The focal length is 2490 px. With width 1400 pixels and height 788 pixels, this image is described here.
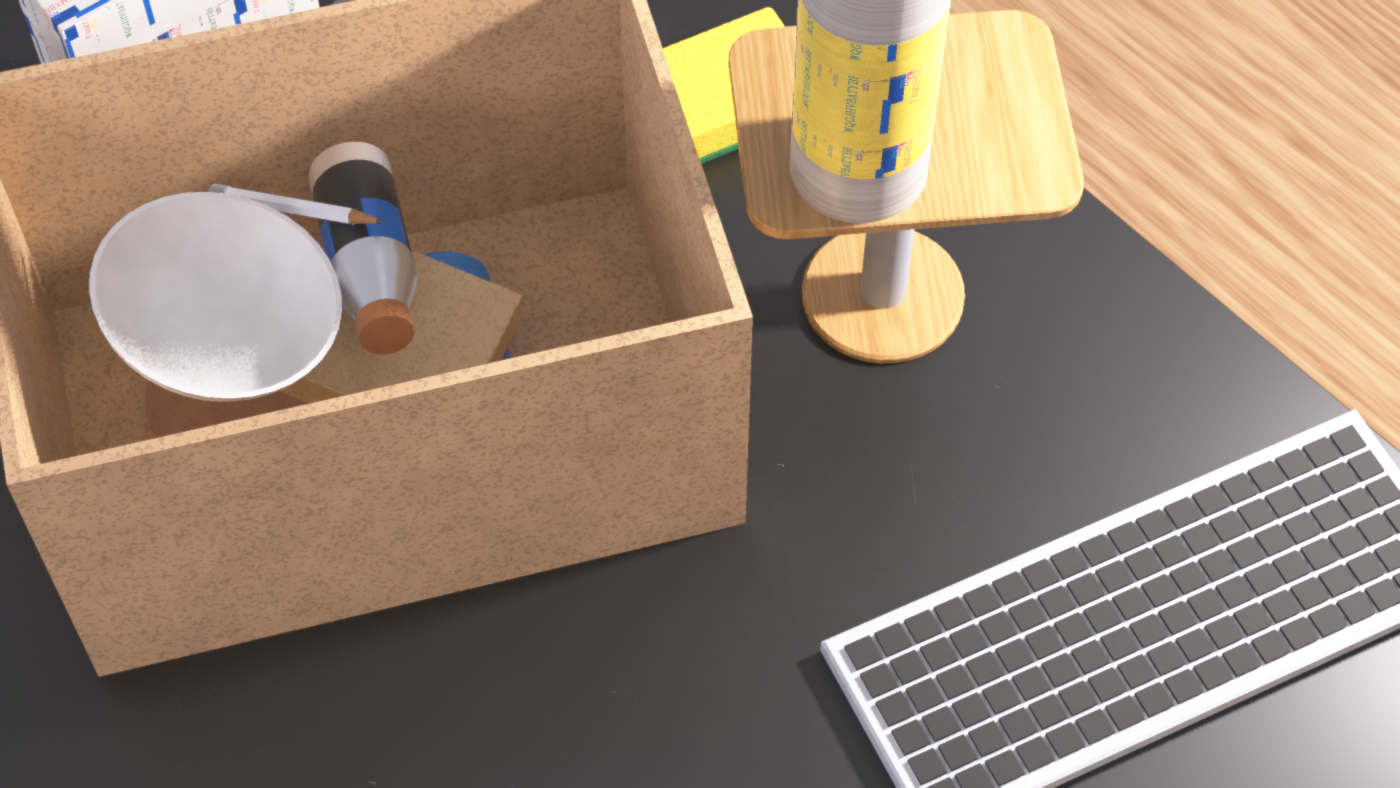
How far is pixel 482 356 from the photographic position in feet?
4.593

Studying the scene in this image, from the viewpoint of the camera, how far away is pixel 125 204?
1465 mm

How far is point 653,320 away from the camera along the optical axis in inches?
60.22

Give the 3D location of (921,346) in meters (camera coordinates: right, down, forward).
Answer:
(0.135, -0.029, 1.514)

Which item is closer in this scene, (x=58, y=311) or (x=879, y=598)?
(x=879, y=598)

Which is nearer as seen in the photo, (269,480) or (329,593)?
(269,480)

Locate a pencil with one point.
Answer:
[301, 206]

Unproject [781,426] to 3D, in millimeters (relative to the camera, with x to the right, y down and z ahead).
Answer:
(49, 20, 1493)

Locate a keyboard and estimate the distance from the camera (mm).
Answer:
(1135, 620), 1410 mm

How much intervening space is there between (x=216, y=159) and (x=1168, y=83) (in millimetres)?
1257

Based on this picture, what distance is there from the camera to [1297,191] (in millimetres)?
2382

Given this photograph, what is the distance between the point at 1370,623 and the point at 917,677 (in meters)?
0.261

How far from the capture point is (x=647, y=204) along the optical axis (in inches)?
59.34

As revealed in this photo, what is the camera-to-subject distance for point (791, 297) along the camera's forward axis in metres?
1.542

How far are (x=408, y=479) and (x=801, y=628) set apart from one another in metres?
0.254

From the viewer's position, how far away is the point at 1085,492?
1.470m

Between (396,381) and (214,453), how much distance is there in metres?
0.165

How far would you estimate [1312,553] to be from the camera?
1429 millimetres
